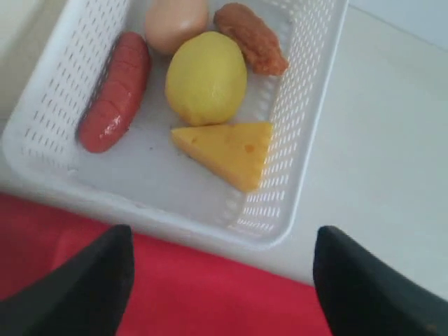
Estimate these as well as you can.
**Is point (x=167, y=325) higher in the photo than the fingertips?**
No.

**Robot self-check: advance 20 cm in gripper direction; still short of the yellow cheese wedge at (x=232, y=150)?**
No.

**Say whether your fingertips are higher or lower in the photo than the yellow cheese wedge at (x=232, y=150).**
Lower.

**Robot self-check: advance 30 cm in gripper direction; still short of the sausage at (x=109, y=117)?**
No.

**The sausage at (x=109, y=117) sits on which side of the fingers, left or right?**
Left.

